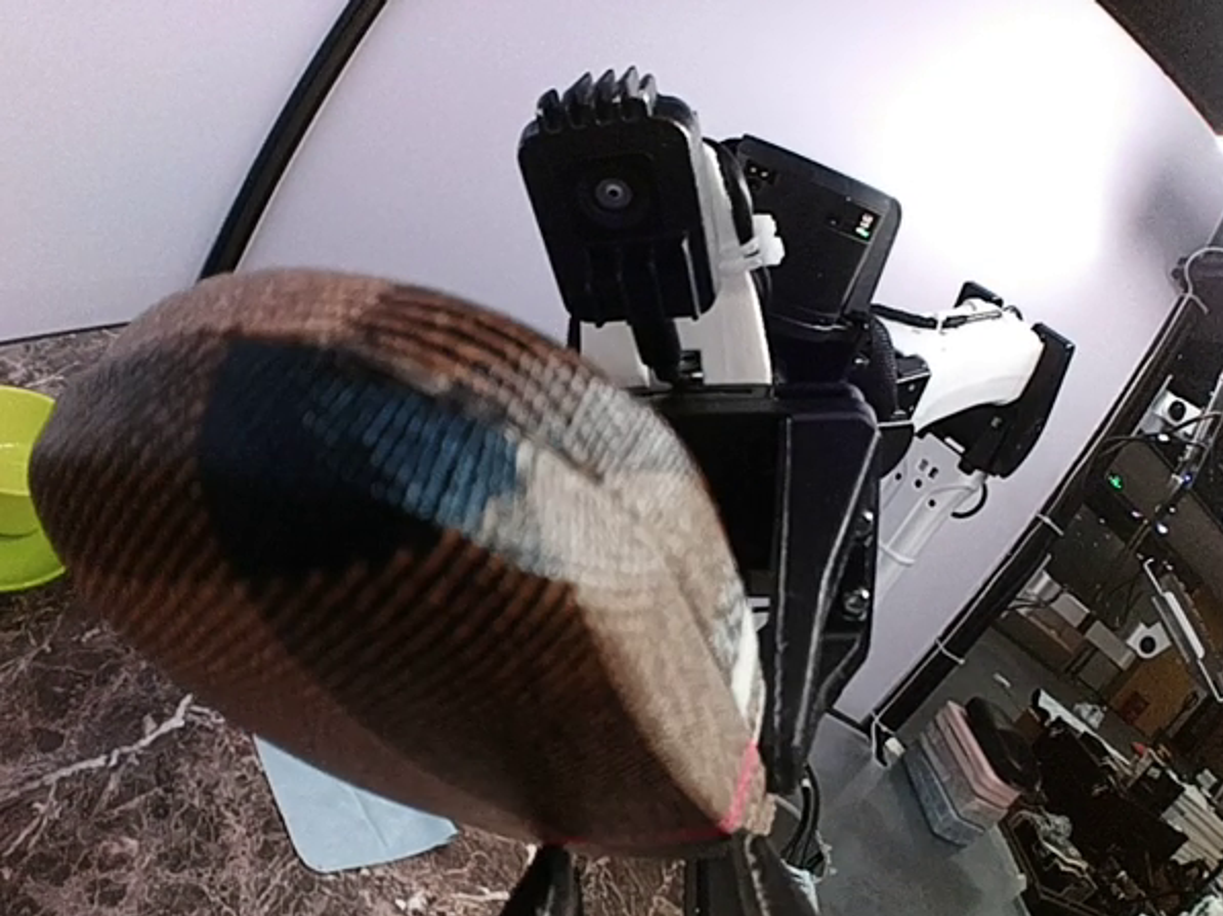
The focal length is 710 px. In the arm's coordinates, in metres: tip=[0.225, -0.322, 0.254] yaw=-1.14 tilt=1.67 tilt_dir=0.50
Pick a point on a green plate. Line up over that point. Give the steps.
Green plate: at (29, 564)
Where the gripper would land: below the image
Gap right in the image ≈ -0.275 m
Gap up in the image ≈ 0.197 m
Image right, in the arm's axes = (cos(yaw), sin(yaw)) = (cos(-1.14), sin(-1.14)) = (0.418, -0.909)
Image up, in the arm's axes = (-sin(yaw), cos(yaw)) = (0.909, 0.418)
Move = gap right × image right + gap up × image up = -0.275 × (0.418, -0.909) + 0.197 × (0.909, 0.418) = (0.064, 0.332) m
New position = tip + move = (0.225, -0.322) + (0.064, 0.332) = (0.289, 0.010) m
Length of the move = √(0.064² + 0.332²) = 0.338 m
Already lined up (within 0.02 m)? 0.338 ≥ 0.02, so no
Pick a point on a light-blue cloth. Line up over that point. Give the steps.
Light-blue cloth: at (343, 828)
Where the gripper would land: below the image
Gap right in the image ≈ -0.036 m
Gap up in the image ≈ 0.182 m
Image right, in the arm's axes = (cos(yaw), sin(yaw)) = (cos(-1.14), sin(-1.14)) = (0.418, -0.909)
Image up, in the arm's axes = (-sin(yaw), cos(yaw)) = (0.909, 0.418)
Move = gap right × image right + gap up × image up = -0.036 × (0.418, -0.909) + 0.182 × (0.909, 0.418) = (0.150, 0.109) m
New position = tip + move = (0.225, -0.322) + (0.150, 0.109) = (0.375, -0.213) m
Length of the move = √(0.150² + 0.109²) = 0.185 m
Already lined up (within 0.02 m)? 0.185 ≥ 0.02, so no
